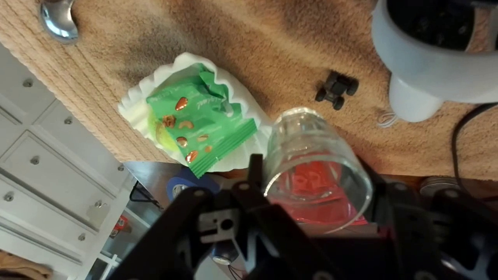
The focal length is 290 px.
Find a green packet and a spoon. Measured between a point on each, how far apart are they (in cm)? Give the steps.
Green packet: at (206, 125), depth ~ 26.4 cm
Spoon: at (56, 18), depth ~ 26.3 cm
Difference across the image ~ 17.0 cm
Depth difference = 26.4 - 26.3 = 0.1 cm
Straight-line distance = sqrt(difference across the image**2 + depth difference**2) = sqrt(17.0**2 + 0.1**2) = 17.0 cm
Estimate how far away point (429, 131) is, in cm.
27.2
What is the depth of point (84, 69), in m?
0.323
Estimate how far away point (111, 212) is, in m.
1.782
